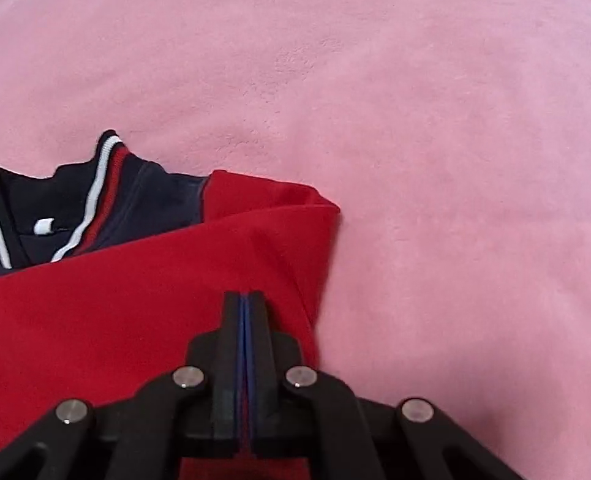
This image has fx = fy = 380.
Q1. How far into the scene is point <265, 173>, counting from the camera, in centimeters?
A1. Roughly 17.1 cm

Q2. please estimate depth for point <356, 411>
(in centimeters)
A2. Roughly 7.0 cm

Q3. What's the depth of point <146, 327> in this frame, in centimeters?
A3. Roughly 13.6 cm

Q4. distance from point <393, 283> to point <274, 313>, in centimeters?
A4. Roughly 4.6 cm

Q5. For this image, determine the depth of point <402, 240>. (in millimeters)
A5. Roughly 144 mm

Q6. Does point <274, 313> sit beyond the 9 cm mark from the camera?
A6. Yes

